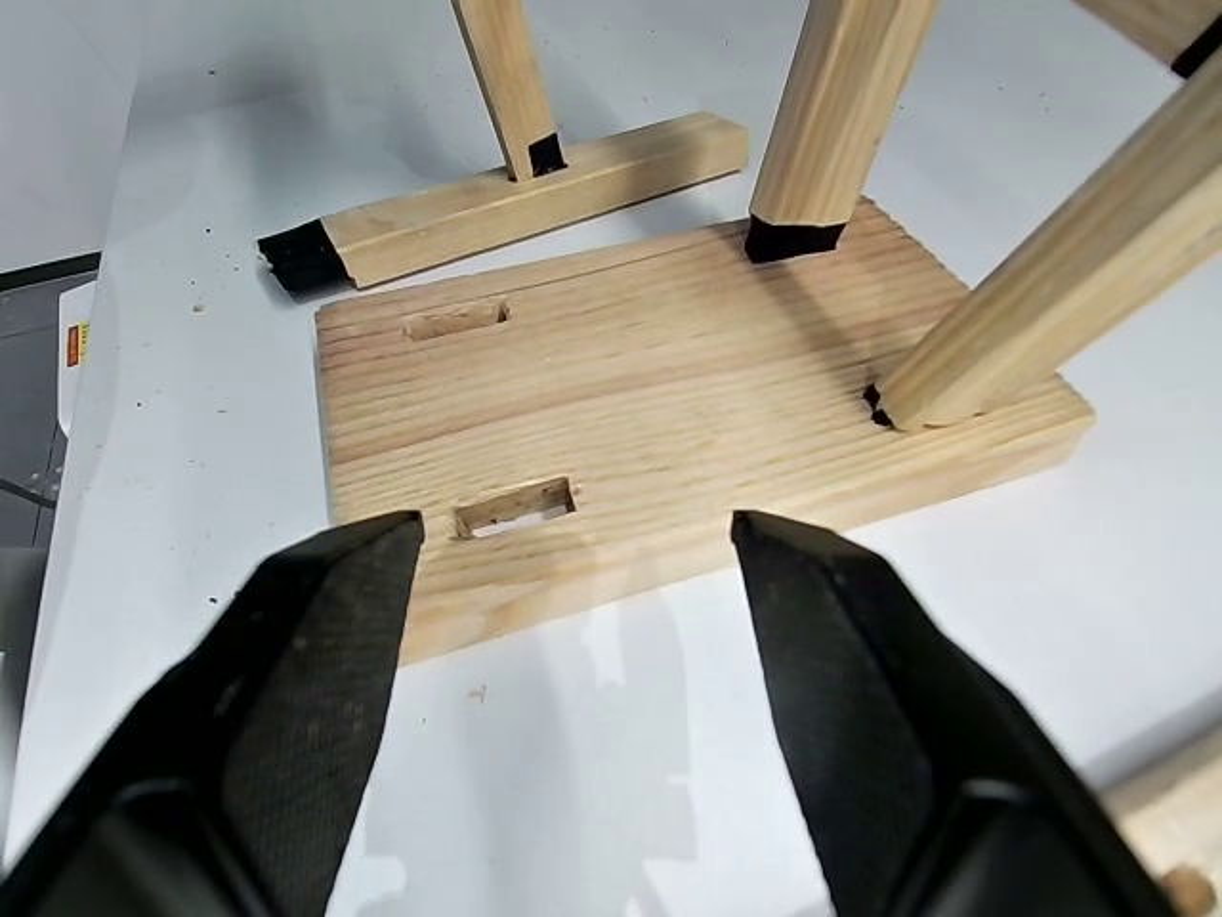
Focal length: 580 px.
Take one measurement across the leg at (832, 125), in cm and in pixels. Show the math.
Physical span ≈ 3.4 cm
Edge pixels: (781, 104), (877, 144)
Apparent span = √((877 − 781)² + (144 − 104)²) = 104 px
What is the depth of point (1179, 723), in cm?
14.8
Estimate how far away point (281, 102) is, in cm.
34.6
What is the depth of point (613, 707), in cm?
15.6
